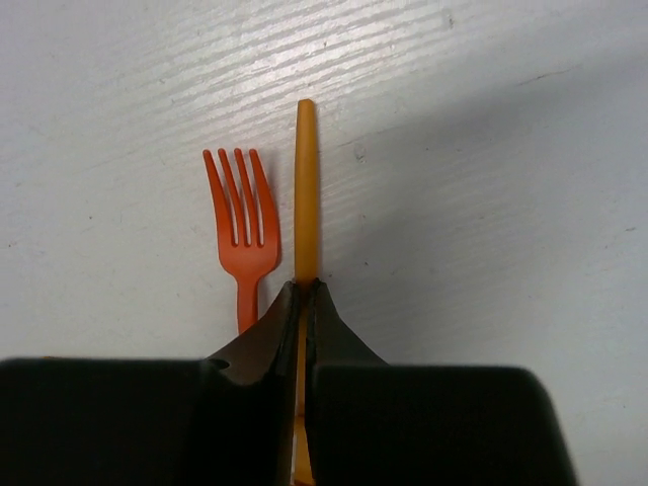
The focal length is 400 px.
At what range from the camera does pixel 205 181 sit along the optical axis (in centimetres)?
14.0

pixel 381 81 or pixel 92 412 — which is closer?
pixel 92 412

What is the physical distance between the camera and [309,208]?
0.135m

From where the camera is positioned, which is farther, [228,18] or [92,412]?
[228,18]

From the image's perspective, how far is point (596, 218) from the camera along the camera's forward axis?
0.432ft

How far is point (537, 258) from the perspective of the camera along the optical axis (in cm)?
13.8

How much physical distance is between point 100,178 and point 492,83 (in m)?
0.138

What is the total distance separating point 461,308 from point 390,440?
0.412 feet

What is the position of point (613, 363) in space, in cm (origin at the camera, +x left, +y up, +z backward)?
(-10.9, -4.3, -14.8)

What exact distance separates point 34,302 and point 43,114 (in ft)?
0.252

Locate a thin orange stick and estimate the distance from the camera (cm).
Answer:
[306, 193], 13.4 cm

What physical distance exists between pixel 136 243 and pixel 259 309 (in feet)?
0.175

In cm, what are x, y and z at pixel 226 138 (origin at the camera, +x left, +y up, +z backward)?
(3.3, 3.8, -13.5)

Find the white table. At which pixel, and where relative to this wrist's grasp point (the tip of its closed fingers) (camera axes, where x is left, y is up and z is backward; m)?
(486, 152), offset (-0.059, 0.048, 0.021)

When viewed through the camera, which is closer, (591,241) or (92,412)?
(92,412)

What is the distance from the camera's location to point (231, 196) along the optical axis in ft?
0.456

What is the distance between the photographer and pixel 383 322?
0.151 metres

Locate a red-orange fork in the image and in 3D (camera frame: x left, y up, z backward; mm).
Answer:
[241, 217], at (29, 11, -141)

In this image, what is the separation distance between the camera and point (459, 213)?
13.6 cm

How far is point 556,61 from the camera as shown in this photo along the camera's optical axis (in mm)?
118
